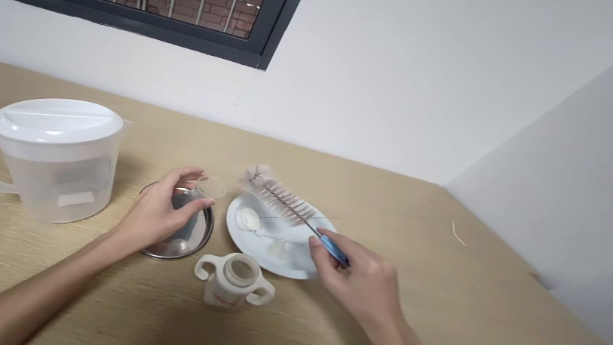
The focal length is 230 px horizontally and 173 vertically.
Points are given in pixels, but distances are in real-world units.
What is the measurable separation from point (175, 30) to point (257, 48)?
0.280m

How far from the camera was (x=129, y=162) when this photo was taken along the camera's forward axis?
46.2 cm

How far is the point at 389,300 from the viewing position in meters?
0.328

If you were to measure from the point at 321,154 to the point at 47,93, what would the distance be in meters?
1.034

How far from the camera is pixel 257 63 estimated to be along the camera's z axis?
2.203 feet

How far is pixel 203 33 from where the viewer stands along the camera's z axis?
60.2cm

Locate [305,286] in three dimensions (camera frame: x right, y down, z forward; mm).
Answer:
(-9, 223, 413)

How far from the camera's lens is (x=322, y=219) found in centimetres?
49.8

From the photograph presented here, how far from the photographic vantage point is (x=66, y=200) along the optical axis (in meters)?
0.307

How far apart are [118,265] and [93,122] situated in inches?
10.10

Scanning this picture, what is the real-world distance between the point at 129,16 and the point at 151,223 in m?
0.848

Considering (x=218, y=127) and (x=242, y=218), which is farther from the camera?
(x=218, y=127)

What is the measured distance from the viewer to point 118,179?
1.329 ft

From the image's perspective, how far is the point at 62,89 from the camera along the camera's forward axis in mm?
582

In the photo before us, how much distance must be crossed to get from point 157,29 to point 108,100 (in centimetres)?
36.1

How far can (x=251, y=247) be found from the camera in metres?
0.410

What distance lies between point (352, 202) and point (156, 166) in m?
0.513

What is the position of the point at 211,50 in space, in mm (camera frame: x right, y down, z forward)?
(-287, -508, 624)

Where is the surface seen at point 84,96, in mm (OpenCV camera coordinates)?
(-793, -352, 617)
